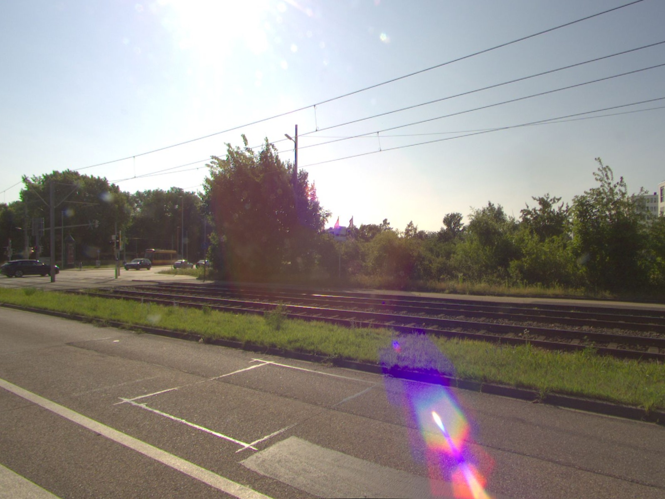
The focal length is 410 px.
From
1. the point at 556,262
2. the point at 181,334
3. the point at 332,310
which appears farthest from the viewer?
the point at 556,262

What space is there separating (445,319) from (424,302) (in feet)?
9.94

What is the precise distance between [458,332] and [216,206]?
27.4 meters

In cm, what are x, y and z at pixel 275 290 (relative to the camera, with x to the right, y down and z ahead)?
(-291, 204, 2130)

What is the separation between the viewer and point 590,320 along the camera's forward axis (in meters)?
11.0

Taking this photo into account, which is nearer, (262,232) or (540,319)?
(540,319)

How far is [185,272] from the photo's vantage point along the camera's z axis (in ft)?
132

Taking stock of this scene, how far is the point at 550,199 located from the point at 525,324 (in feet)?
103

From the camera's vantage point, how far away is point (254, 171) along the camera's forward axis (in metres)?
30.8

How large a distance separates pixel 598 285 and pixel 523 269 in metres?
3.59

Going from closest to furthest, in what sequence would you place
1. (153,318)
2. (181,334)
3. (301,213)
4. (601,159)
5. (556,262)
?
(181,334), (153,318), (601,159), (556,262), (301,213)

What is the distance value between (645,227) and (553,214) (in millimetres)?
21390

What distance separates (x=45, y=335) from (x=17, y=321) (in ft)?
8.83

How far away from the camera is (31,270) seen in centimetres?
4160

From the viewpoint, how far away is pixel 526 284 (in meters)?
20.0

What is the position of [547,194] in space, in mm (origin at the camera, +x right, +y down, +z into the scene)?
(20405, -5021, 37592)

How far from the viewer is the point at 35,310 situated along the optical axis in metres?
13.1

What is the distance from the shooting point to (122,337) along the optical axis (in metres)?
8.60

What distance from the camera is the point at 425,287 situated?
22.1 m

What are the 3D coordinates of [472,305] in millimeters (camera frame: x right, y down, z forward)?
(5087, 1962, 14481)

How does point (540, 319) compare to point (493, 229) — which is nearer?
point (540, 319)

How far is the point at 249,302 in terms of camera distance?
1550cm
